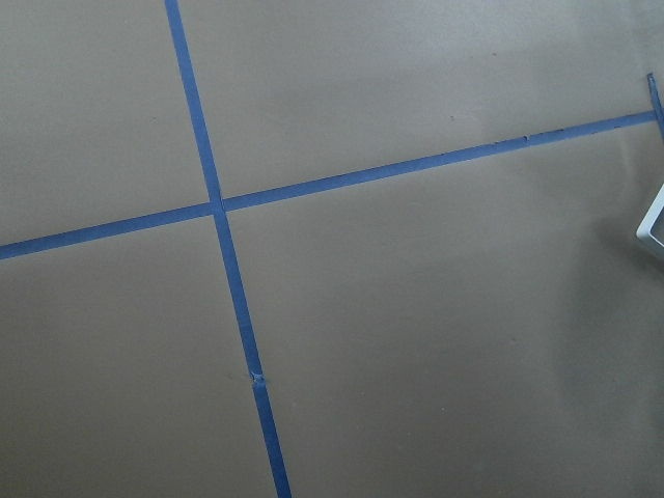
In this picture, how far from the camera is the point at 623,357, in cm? roughly 40.8 centimeters
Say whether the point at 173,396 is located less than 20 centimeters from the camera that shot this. nope
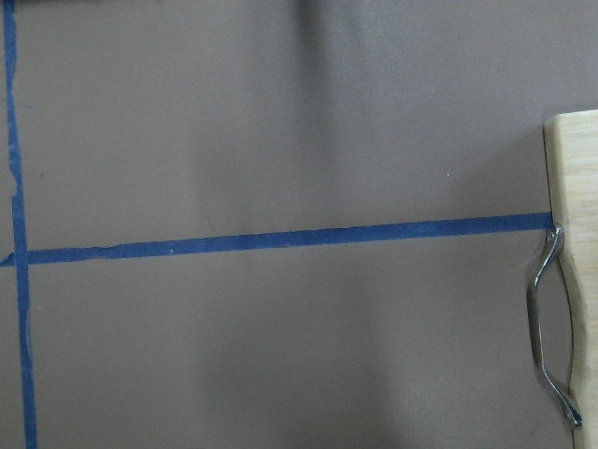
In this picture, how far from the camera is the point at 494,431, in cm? roughly 26.3 centimeters
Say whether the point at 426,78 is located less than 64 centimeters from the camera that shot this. yep
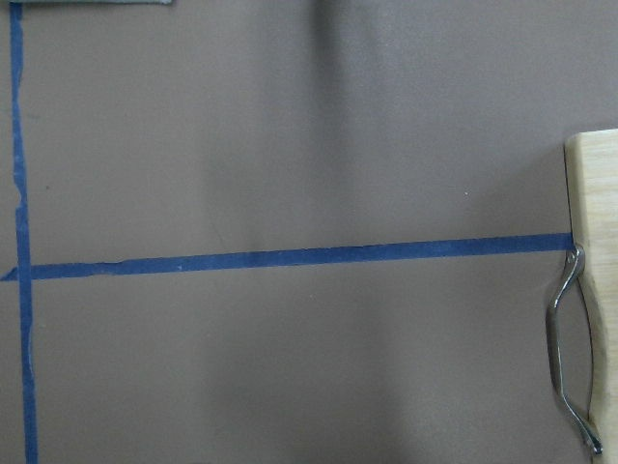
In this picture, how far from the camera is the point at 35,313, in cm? roughly 30.7 centimeters
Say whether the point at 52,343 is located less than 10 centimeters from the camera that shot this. nope
